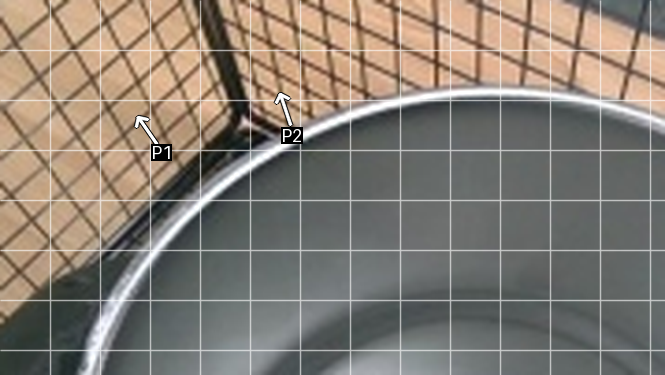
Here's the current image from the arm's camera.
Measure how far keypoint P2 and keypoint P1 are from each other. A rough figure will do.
6 cm
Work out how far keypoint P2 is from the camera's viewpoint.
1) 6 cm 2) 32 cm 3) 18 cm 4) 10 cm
2) 32 cm
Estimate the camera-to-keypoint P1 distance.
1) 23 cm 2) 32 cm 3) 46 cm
2) 32 cm
